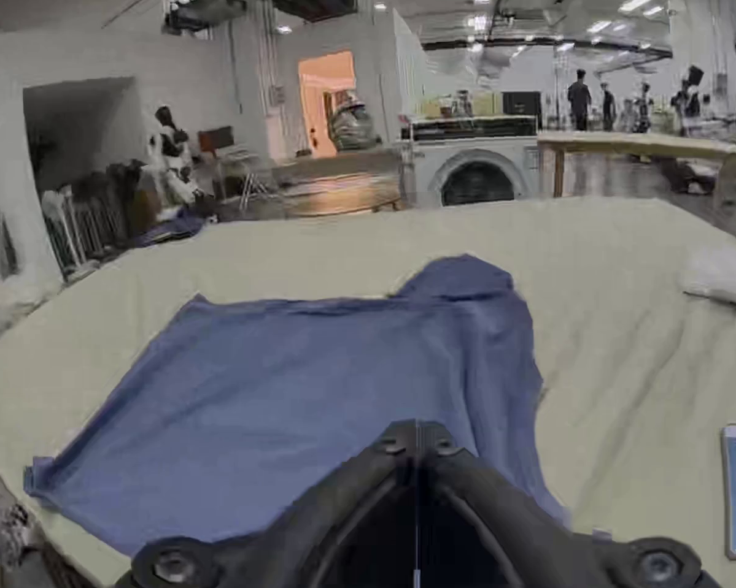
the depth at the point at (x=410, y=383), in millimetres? The depth is 409 mm.
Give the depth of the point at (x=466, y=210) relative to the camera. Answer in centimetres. Close to 101.9 cm.
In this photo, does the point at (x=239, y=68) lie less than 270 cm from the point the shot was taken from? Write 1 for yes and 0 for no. 0
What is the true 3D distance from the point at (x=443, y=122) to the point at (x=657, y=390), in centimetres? Around 144.8 cm, point to point.
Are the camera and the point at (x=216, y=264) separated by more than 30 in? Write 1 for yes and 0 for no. 1
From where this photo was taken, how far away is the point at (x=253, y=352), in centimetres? Approximately 51.4 cm.
